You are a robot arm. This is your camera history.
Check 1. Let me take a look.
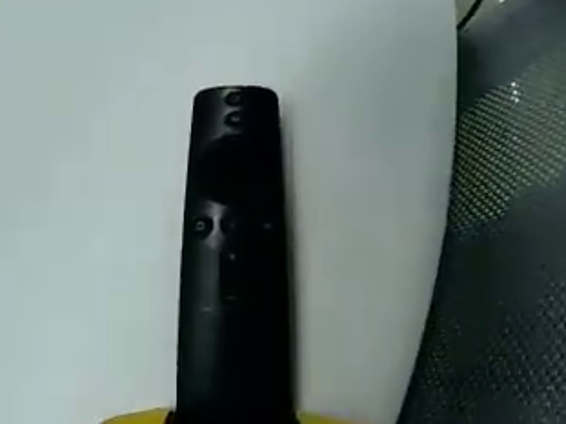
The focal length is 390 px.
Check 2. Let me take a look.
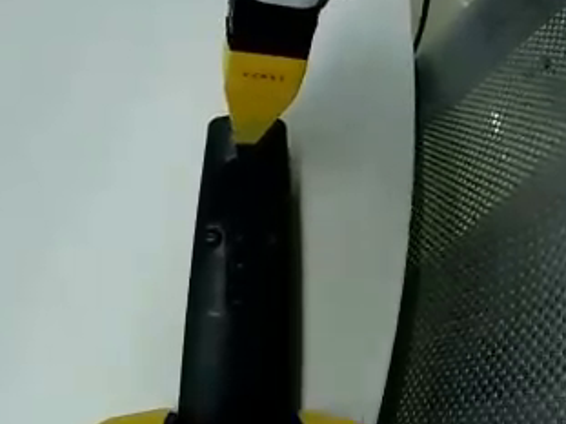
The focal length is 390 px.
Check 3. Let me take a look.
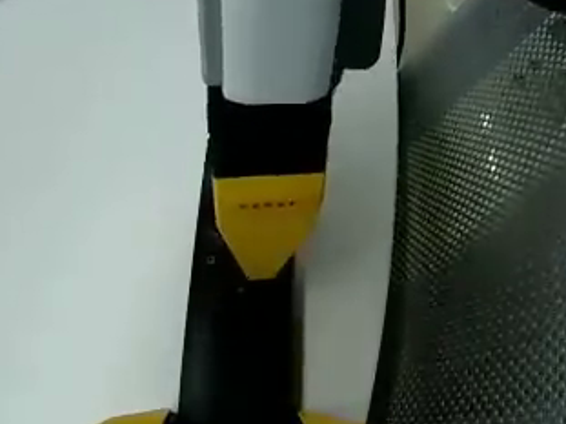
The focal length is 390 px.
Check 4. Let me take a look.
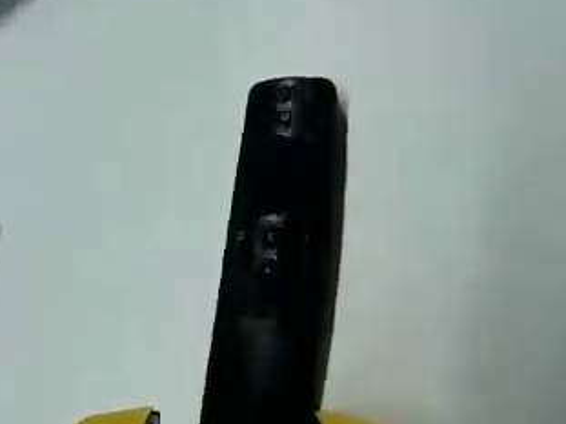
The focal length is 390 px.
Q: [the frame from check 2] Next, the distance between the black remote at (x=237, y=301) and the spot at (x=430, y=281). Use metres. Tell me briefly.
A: Roughly 0.085 m in a straight line.
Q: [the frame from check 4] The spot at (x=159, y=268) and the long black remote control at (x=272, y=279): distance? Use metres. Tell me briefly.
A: roughly 0.060 m
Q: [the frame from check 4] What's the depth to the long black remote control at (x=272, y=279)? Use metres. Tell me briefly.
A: The long black remote control at (x=272, y=279) sits about 0.130 m away.
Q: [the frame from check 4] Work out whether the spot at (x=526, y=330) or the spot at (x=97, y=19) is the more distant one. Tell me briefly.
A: The spot at (x=97, y=19), by depth.
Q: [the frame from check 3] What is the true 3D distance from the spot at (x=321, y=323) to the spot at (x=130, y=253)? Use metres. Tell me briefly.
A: That's roughly 0.084 m.
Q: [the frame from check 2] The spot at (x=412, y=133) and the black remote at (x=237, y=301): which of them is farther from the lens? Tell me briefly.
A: Farther: the spot at (x=412, y=133)
